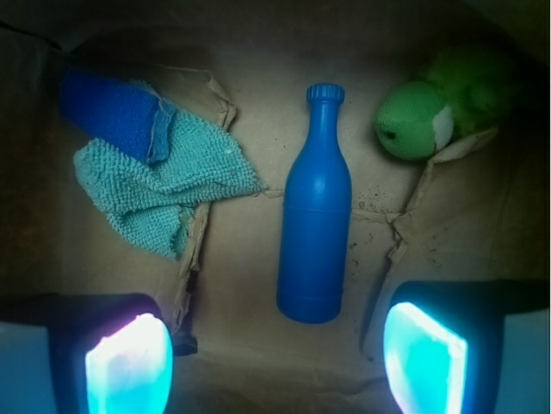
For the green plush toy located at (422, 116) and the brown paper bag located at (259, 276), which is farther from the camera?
The brown paper bag

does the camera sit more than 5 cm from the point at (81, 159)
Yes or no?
Yes

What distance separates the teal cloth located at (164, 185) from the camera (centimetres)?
13.8 cm

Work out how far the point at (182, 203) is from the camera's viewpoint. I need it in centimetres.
15.1 cm

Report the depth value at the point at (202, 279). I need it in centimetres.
15.8 cm

